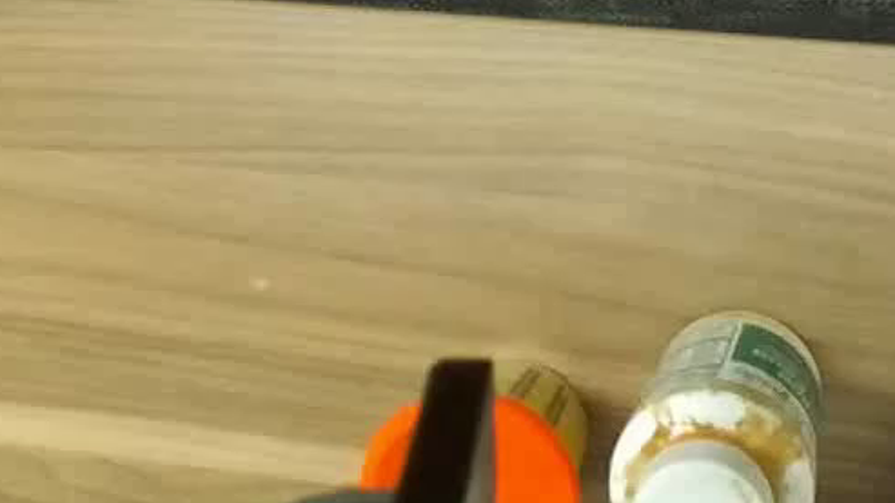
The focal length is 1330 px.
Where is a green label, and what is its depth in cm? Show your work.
Pixel: (765, 360)
Endpoints: (737, 333), (819, 397)
Size in pixels = sqrt((819 - 737)**2 + (397 - 333)**2) = 104 px
Actual size ~ 2.4 cm
Distance = focal length * actual size / size in pixels = 1330 * 2.4 / 104 = 30.7 cm
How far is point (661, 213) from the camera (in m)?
0.339
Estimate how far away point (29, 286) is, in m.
0.374
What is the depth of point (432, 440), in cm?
13.3
